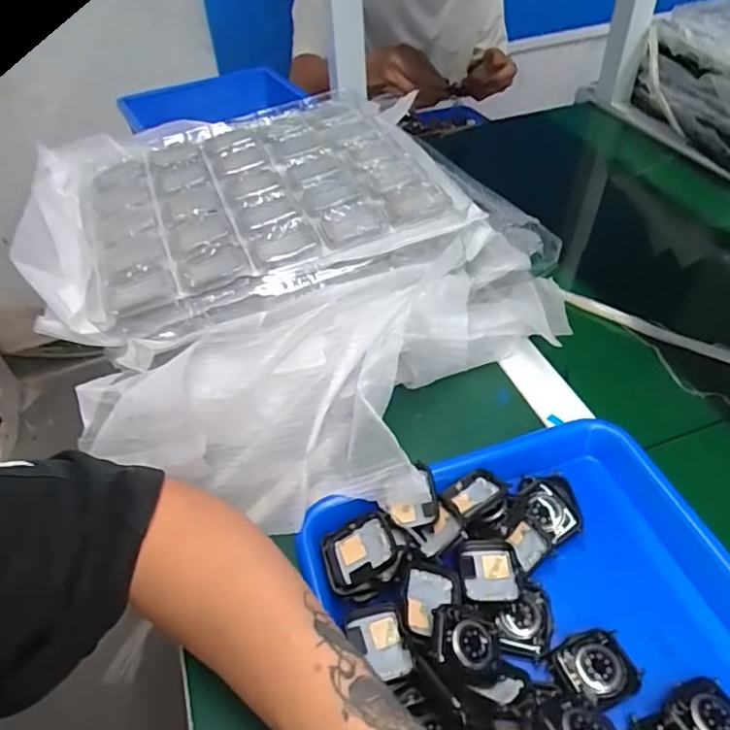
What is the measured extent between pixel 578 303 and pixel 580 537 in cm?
25.5

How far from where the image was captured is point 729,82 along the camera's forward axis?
0.682m

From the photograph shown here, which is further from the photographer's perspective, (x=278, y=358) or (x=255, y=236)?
(x=255, y=236)

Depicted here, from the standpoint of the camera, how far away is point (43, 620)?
28.7cm

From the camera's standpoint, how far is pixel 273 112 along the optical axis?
1.916 feet

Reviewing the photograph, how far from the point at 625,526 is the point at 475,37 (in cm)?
114.0

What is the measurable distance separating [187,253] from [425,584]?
0.959 feet

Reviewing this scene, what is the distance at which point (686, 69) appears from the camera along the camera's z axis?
796mm

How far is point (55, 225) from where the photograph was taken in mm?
465

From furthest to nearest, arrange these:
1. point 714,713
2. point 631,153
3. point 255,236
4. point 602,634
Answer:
point 631,153 → point 255,236 → point 602,634 → point 714,713

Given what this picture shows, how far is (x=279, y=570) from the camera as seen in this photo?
0.954 feet

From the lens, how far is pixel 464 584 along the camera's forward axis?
350mm

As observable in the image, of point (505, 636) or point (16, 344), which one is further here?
point (16, 344)

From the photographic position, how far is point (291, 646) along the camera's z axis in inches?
9.78

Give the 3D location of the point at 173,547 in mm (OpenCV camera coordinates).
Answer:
(-103, 99, 302)

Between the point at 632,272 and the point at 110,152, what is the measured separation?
30.71 inches

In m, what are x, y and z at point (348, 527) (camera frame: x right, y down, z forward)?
(-0.010, 0.106, 0.364)

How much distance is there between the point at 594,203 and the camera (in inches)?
38.35

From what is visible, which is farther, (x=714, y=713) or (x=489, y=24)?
(x=489, y=24)

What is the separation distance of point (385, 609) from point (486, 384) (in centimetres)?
21.5

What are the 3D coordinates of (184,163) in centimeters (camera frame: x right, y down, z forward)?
(-17.2, -19.2, 53.5)

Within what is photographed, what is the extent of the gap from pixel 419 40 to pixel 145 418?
1.124 m

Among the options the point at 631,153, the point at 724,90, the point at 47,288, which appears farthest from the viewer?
the point at 631,153
